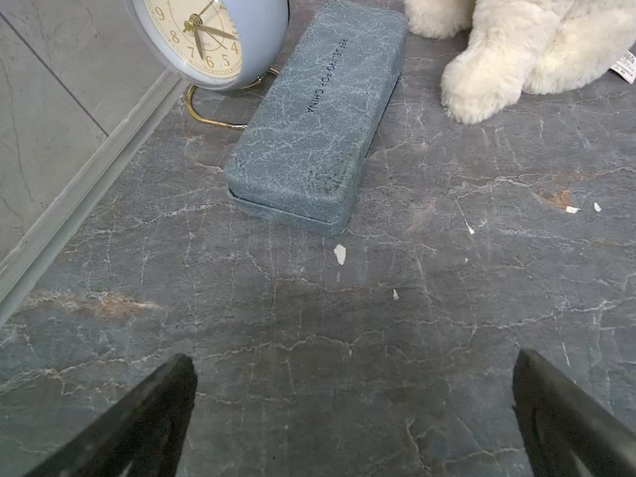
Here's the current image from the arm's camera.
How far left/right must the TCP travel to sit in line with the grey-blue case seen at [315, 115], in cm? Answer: Left by 2.0 centimetres.
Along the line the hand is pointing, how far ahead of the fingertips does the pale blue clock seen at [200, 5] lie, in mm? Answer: 149 millimetres.
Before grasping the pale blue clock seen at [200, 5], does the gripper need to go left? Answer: Yes.
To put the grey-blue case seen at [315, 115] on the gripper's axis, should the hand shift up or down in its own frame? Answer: Up.
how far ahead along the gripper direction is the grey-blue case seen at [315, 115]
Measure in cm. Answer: 11.8 centimetres.
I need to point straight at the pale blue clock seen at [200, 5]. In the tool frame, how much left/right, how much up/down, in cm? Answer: Left by 8.7 centimetres and up by 9.3 centimetres.
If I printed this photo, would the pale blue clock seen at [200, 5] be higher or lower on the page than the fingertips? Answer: Higher.
